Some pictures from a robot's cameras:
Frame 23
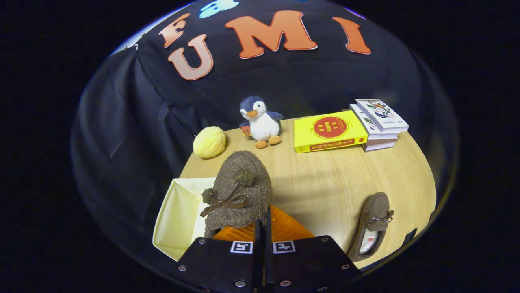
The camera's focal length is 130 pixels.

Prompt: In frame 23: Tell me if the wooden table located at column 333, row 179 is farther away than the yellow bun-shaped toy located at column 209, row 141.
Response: Nope

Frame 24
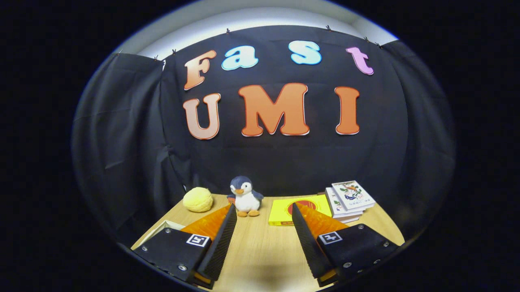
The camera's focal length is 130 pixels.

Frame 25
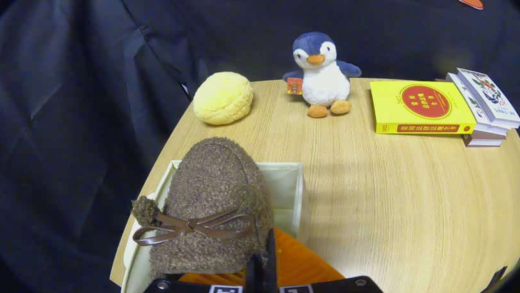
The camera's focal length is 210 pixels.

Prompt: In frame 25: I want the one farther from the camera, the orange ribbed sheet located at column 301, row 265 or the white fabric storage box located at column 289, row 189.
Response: The white fabric storage box

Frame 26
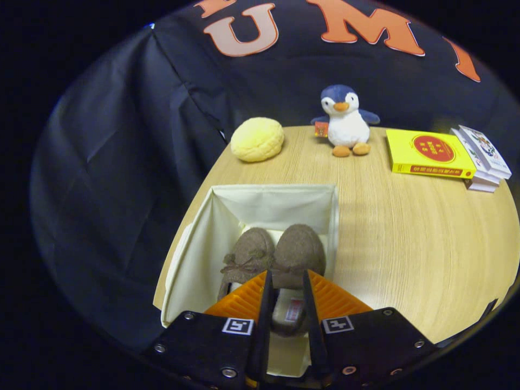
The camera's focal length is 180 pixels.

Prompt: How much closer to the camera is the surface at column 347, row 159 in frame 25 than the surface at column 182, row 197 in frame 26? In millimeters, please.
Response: 605 mm

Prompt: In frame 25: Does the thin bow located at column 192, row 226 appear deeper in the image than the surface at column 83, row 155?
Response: Nope

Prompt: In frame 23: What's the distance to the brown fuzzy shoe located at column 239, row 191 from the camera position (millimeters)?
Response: 126 mm

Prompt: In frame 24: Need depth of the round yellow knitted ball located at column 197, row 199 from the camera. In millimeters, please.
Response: 573 mm

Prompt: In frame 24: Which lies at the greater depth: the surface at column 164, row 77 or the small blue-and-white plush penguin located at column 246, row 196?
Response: The surface at column 164, row 77

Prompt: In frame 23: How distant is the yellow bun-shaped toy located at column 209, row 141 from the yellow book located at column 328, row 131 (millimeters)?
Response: 495 mm

